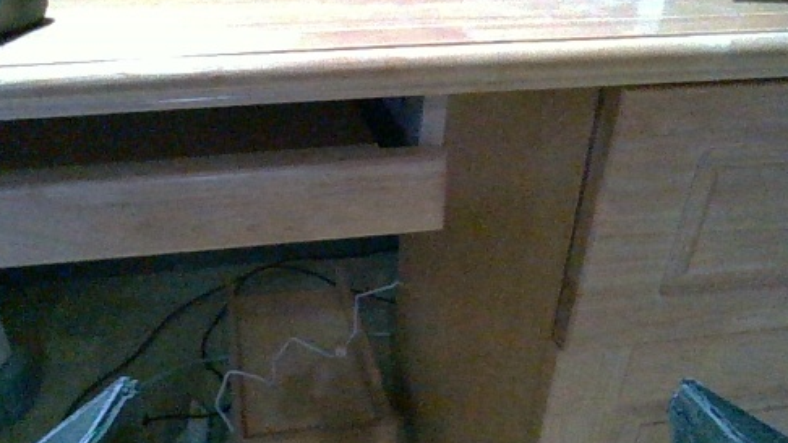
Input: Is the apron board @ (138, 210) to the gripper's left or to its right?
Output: Left
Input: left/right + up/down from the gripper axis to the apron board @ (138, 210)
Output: 11.4 cm to the left / 7.2 cm down
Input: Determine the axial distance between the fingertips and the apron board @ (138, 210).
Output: 21.8 cm
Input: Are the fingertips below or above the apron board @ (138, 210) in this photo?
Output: Below
